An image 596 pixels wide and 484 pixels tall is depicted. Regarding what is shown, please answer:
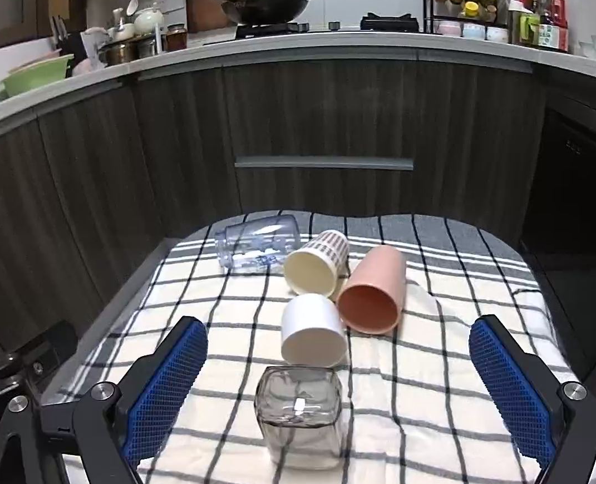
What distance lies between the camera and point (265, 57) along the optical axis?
3.053ft

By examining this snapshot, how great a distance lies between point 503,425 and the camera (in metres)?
0.260

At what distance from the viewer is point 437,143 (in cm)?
96.1

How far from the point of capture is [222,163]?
3.827ft

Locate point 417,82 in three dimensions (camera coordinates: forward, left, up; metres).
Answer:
(0.876, -0.339, 0.467)

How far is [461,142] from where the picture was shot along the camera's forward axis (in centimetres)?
94.0

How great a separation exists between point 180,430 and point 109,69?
1.101m

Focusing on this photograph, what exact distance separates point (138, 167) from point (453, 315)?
1.202 meters

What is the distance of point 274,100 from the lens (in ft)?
3.298

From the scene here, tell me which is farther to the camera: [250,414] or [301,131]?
[301,131]

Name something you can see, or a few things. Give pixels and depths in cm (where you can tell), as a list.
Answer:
- pink cup [372, 290]
- white cup [314, 331]: 33.1 cm
- cream cup [316, 261]: 43.3 cm
- square clear glass [299, 415]
- checked cloth [389, 482]: 24.0 cm
- clear jar [257, 250]

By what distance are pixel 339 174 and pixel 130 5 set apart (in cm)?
140.2

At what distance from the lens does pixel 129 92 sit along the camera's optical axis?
3.478ft

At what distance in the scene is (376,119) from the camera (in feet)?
3.180

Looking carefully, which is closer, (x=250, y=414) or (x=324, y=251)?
(x=250, y=414)

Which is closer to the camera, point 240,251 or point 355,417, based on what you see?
point 355,417

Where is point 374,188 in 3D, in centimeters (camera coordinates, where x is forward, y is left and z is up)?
(109.3, -24.9, 17.4)

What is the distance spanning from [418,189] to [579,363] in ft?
2.394
